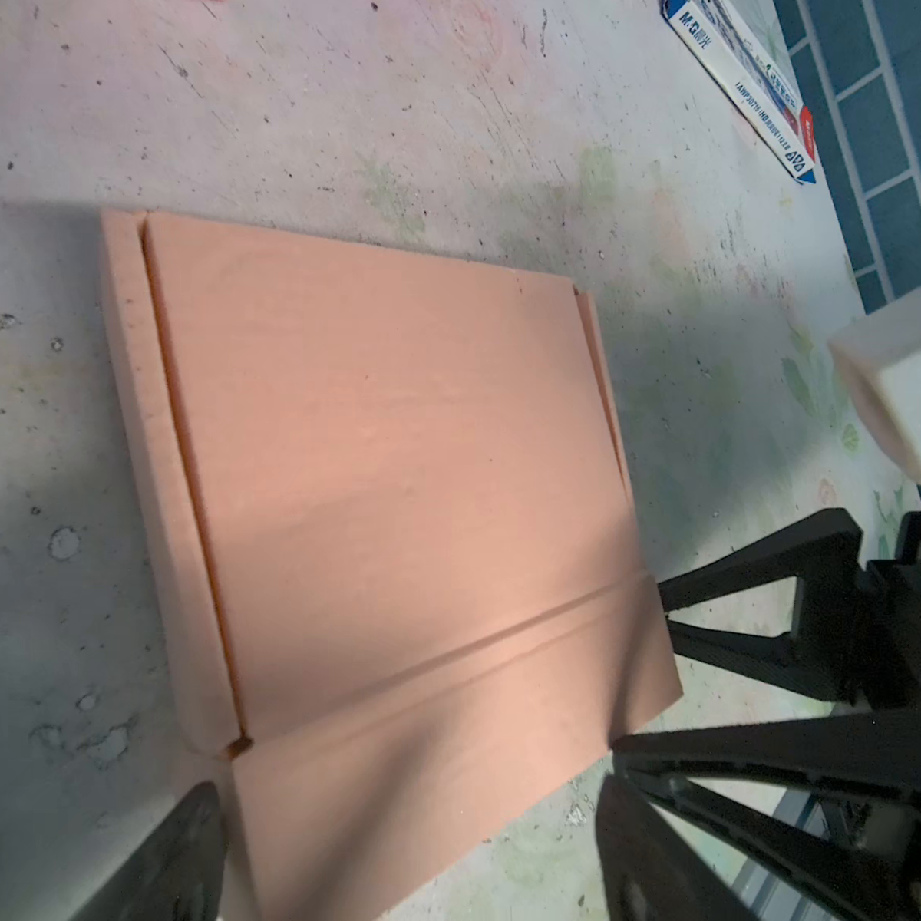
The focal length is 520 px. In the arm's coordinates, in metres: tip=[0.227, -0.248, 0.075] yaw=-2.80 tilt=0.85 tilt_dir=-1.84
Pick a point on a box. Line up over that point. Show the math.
Box: at (413, 615)
Spot straight below the gripper: (354, 778)
Gap right in the image ≈ 0.016 m
Gap up in the image ≈ 0.031 m
Image right, in the arm's axes = (cos(yaw), sin(yaw)) = (cos(-2.80), sin(-2.80)) = (-0.942, -0.335)
Image up, in the arm's axes = (-sin(yaw), cos(yaw)) = (0.335, -0.942)
Move = gap right × image right + gap up × image up = 0.016 × (-0.942, -0.335) + 0.031 × (0.335, -0.942) = (-0.005, -0.035) m
Goal = tip + move = (0.227, -0.248) + (-0.005, -0.035) = (0.222, -0.283) m
Distance to move = √((-0.005)² + (-0.035)²) = 0.035 m
Lined up already (within 0.02 m)? 0.035 ≥ 0.02, so no
